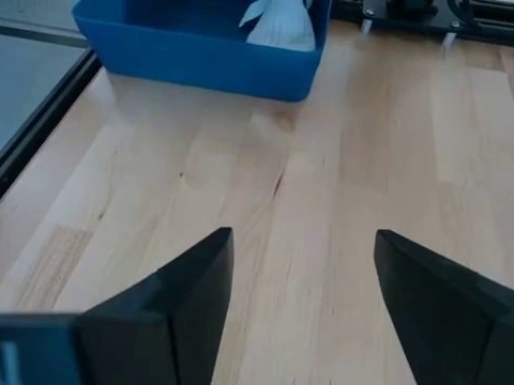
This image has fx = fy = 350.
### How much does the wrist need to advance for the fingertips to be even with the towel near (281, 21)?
0.326m

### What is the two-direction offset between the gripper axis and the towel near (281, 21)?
right: 0.004m; up: 0.096m

